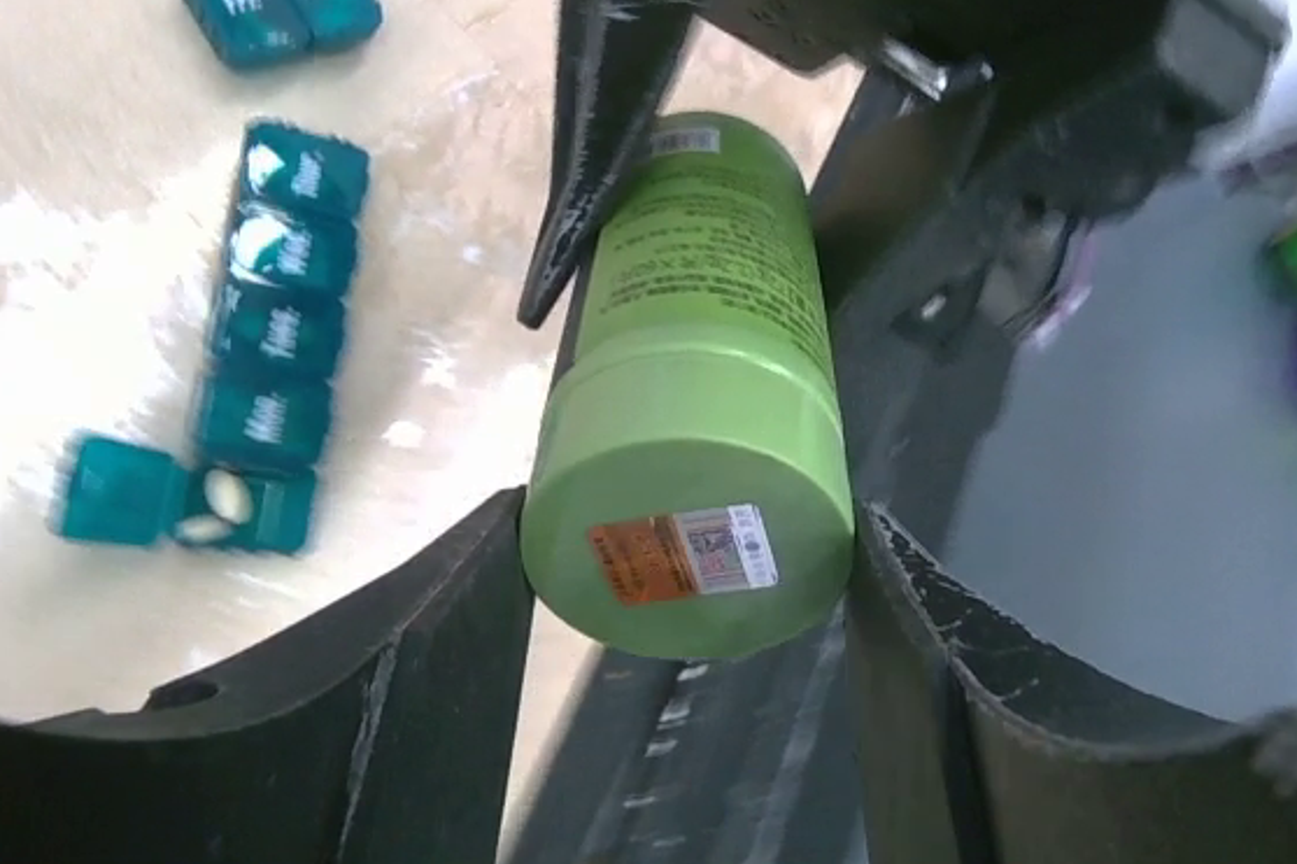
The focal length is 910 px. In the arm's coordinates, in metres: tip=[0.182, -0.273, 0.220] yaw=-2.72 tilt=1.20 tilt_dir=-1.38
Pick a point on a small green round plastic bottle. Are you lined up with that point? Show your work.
Small green round plastic bottle: at (690, 508)
Going straight down, the gripper lands at: (689, 515)
Offset right in the image: about -0.012 m
Offset up in the image: about -0.002 m
Image right, in the arm's axes = (cos(yaw), sin(yaw)) = (cos(-2.72), sin(-2.72)) = (-0.912, -0.409)
Image up, in the arm's axes = (-sin(yaw), cos(yaw)) = (0.409, -0.912)
Move = offset right * image right + offset up * image up = -0.012 * (-0.912, -0.409) + (-0.002) * (0.409, -0.912) = (0.010, 0.007) m
New position = tip + move = (0.182, -0.273) + (0.010, 0.007) = (0.192, -0.266) m
Length of the move = sqrt(0.010^2 + 0.007^2) = 0.012 m
Lined up (within 0.02 m)? 0.012 < 0.02, so yes
